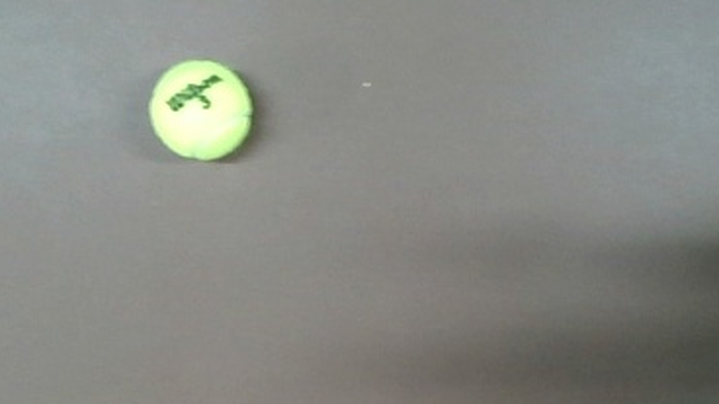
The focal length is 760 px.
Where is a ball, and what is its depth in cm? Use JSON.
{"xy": [200, 110], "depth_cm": 51.0}
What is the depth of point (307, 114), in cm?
57.2
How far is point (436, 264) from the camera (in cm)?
59.8
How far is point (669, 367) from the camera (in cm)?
62.1
